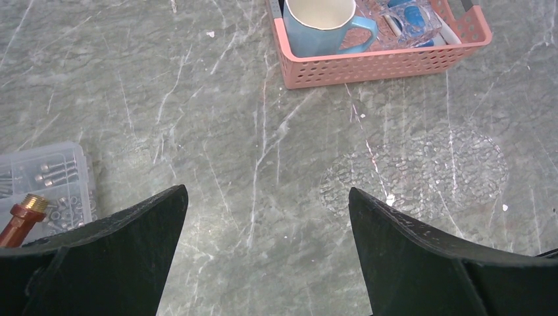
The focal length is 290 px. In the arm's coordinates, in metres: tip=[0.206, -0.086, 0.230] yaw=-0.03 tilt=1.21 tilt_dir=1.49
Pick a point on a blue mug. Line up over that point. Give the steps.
Blue mug: pixel (318, 20)
Where the gripper would land: (249, 228)
Error right in the picture: about 0.064 m
Error up in the picture: about 0.226 m
Picture right, in the arm's axes = (cos(yaw), sin(yaw)) = (cos(-0.03), sin(-0.03)) = (1.000, -0.030)
Picture up, in the arm's axes = (-sin(yaw), cos(yaw)) = (0.030, 1.000)
Move = error right * picture right + error up * picture up = 0.064 * (1.000, -0.030) + 0.226 * (0.030, 1.000) = (0.071, 0.224) m
Target = tip + move = (0.206, -0.086) + (0.071, 0.224) = (0.277, 0.138) m
Distance to move = sqrt(0.071^2 + 0.224^2) = 0.235 m
Already lined up (within 0.02 m)? 0.235 >= 0.02, so no
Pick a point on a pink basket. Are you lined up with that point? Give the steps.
Pink basket: pixel (324, 70)
Where the gripper would land: (249, 228)
Error right in the picture: about 0.088 m
Error up in the picture: about 0.201 m
Picture right, in the arm's axes = (cos(yaw), sin(yaw)) = (cos(-0.03), sin(-0.03)) = (1.000, -0.030)
Picture up, in the arm's axes = (-sin(yaw), cos(yaw)) = (0.030, 1.000)
Move = error right * picture right + error up * picture up = 0.088 * (1.000, -0.030) + 0.201 * (0.030, 1.000) = (0.094, 0.198) m
Target = tip + move = (0.206, -0.086) + (0.094, 0.198) = (0.300, 0.112) m
Distance to move = sqrt(0.094^2 + 0.198^2) = 0.219 m
Lined up (within 0.02 m)? 0.219 >= 0.02, so no
